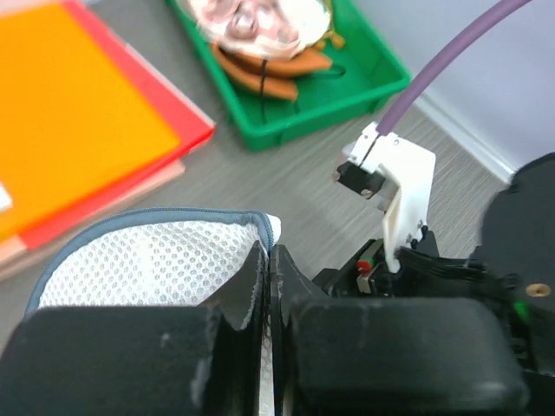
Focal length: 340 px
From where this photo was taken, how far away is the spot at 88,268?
15.1 cm.
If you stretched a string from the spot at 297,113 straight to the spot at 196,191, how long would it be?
Around 17.8 cm, point to point.
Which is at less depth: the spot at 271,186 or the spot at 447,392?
the spot at 447,392
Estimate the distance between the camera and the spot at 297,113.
The camera is 47.3 cm from the spot at 297,113.
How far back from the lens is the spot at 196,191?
Looks like 41.6 cm.
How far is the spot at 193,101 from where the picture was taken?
I'd estimate 46.8 cm.
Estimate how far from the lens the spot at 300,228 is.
I'd say 41.2 cm.
